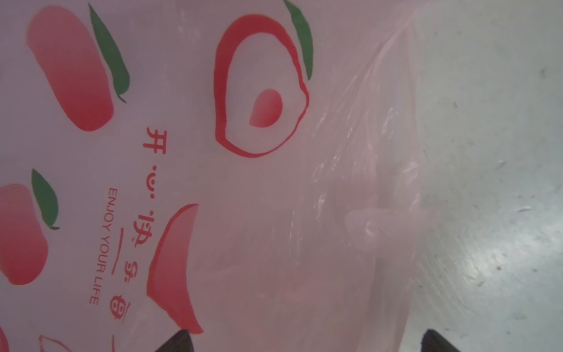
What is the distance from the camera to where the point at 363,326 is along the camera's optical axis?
0.405ft

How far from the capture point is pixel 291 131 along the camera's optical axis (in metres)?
0.120

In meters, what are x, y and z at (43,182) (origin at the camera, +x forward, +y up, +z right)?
(0.181, -0.006, -0.171)

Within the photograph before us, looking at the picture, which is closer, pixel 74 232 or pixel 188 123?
pixel 188 123

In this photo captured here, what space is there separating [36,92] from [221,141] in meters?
0.142

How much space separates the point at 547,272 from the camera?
0.087 metres

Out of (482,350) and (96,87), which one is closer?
(482,350)

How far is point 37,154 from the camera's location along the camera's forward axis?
0.594 ft

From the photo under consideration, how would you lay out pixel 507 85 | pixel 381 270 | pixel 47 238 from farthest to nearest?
pixel 47 238 → pixel 381 270 → pixel 507 85

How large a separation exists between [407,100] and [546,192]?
0.063 m

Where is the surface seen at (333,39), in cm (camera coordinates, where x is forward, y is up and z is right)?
(10.6, 5.4, 2.3)

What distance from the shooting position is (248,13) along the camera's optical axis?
0.118m

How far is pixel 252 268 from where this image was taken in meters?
0.138

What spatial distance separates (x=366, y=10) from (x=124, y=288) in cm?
20.9

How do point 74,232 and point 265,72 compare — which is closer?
point 265,72

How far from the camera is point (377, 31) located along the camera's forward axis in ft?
0.339

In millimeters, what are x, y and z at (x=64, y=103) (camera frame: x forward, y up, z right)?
(167, 42, -140)

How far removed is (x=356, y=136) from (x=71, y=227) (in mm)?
205

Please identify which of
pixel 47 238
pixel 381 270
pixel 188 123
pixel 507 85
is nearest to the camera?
pixel 507 85

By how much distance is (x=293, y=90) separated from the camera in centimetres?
11.5

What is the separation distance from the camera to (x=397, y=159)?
10.5cm

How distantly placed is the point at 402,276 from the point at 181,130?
0.457 feet
